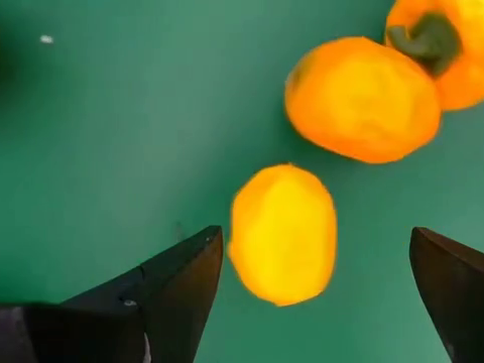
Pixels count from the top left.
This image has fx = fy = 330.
<question>After the wrist spins the camera half a turn around its viewing axis, where would the orange fruit at (x=283, y=213) be relative to the yellow pepper at (x=480, y=41): left or right?
(A) left (B) right</question>
<answer>B</answer>
<question>To shift a digital zoom from framing the orange fruit at (x=283, y=213) to framing the yellow pepper at (x=480, y=41), which horizontal direction must the view pan in the image, left or right?
(A) left (B) right</question>
<answer>B</answer>
<question>After rotating the image 180 degrees, would the yellow pepper at (x=480, y=41) be shown lower than the orange fruit at (x=283, y=213)?
(A) yes (B) no</question>
<answer>A</answer>
